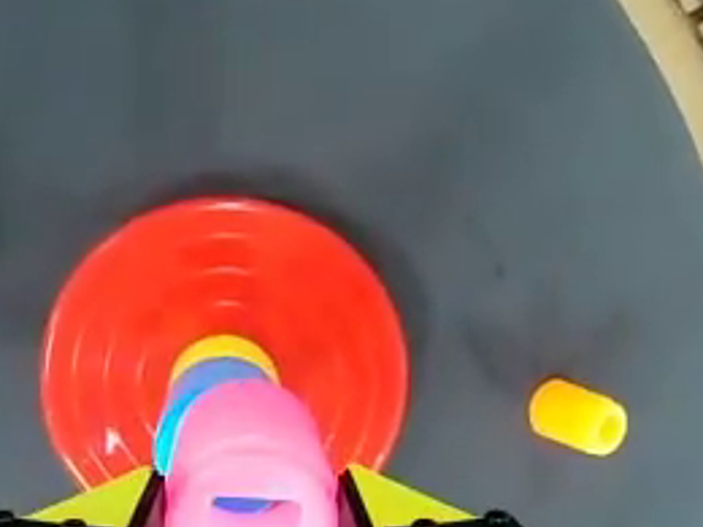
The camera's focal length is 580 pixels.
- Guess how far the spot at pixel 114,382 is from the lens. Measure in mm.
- about 229 mm
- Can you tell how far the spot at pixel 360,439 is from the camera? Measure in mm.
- about 255 mm
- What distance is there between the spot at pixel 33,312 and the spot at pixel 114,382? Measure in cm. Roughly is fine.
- about 6 cm
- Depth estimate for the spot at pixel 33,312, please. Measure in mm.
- about 242 mm
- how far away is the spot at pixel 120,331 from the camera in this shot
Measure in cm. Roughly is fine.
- about 23 cm
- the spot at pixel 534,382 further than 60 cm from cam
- no
